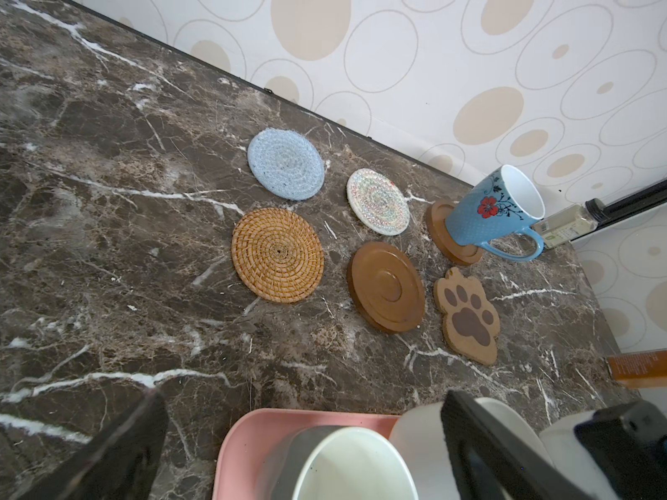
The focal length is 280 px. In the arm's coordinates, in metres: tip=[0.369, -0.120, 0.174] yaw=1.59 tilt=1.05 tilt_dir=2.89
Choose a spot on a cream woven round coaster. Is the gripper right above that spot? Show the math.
Cream woven round coaster: pixel (276, 248)
Where the gripper would land: (216, 420)
Error right in the image ≈ 0.041 m
Error up in the image ≈ 0.151 m
Image right, in the arm's axes = (cos(yaw), sin(yaw)) = (cos(1.59), sin(1.59)) = (-0.019, 1.000)
Image up, in the arm's axes = (-sin(yaw), cos(yaw)) = (-1.000, -0.019)
Move = error right × image right + error up × image up = 0.041 × (-0.019, 1.000) + 0.151 × (-1.000, -0.019) = (-0.152, 0.038) m
New position = tip + move = (0.369, -0.120) + (-0.152, 0.038) = (0.217, -0.082) m
Length of the move = √((-0.152)² + 0.038²) = 0.157 m
Lined up (within 0.02 m)? 0.157 ≥ 0.02, so no
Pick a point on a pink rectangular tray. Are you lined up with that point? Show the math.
Pink rectangular tray: pixel (265, 426)
Where the gripper would land: (216, 420)
Error right in the image ≈ 0.039 m
Error up in the image ≈ -0.005 m
Image right, in the arm's axes = (cos(yaw), sin(yaw)) = (cos(1.59), sin(1.59)) = (-0.019, 1.000)
Image up, in the arm's axes = (-sin(yaw), cos(yaw)) = (-1.000, -0.019)
Move = error right × image right + error up × image up = 0.039 × (-0.019, 1.000) + (-0.005) × (-1.000, -0.019) = (0.004, 0.039) m
New position = tip + move = (0.369, -0.120) + (0.004, 0.039) = (0.373, -0.081) m
Length of the move = √(0.004² + 0.039²) = 0.039 m
Lined up (within 0.02 m)? 0.039 ≥ 0.02, so no
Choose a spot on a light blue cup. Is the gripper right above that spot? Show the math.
Light blue cup: pixel (501, 207)
Where the gripper would land: (216, 420)
Error right in the image ≈ 0.311 m
Error up in the image ≈ 0.221 m
Image right, in the arm's axes = (cos(yaw), sin(yaw)) = (cos(1.59), sin(1.59)) = (-0.019, 1.000)
Image up, in the arm's axes = (-sin(yaw), cos(yaw)) = (-1.000, -0.019)
Move = error right × image right + error up × image up = 0.311 × (-0.019, 1.000) + 0.221 × (-1.000, -0.019) = (-0.227, 0.307) m
New position = tip + move = (0.369, -0.120) + (-0.227, 0.307) = (0.142, 0.187) m
Length of the move = √((-0.227)² + 0.307²) = 0.382 m
Lined up (within 0.02 m)? 0.382 ≥ 0.02, so no
